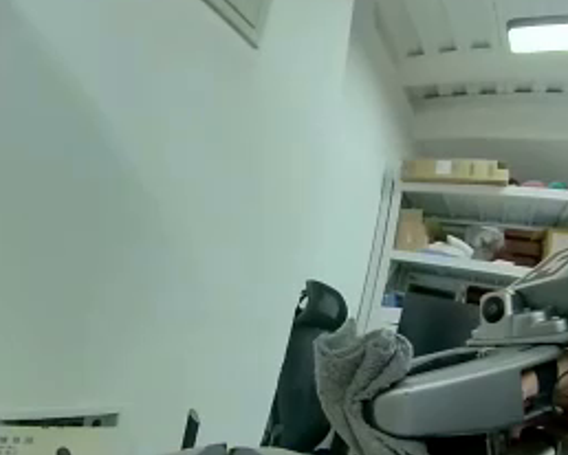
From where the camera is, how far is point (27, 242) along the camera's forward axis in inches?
14.51

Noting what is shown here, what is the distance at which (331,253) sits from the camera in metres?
1.627

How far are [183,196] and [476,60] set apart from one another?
2701 millimetres

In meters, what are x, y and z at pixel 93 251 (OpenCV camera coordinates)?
(-0.285, 0.031, 0.449)

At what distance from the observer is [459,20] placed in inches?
81.20

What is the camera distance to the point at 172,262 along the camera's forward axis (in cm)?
57.3

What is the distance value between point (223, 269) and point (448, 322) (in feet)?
4.273

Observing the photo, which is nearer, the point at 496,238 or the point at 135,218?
the point at 135,218

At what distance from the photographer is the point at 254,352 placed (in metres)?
0.778

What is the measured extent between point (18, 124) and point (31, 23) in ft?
0.492

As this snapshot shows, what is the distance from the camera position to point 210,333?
65.5cm

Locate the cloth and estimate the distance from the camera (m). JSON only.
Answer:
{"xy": [357, 370], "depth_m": 0.141}

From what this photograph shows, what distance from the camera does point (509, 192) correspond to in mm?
1761

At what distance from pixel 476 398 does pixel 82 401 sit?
0.542m

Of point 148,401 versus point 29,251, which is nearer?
point 29,251

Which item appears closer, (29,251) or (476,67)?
(29,251)

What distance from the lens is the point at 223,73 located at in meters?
0.654

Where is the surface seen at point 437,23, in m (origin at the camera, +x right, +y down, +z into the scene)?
(1.082, -1.440, 2.134)
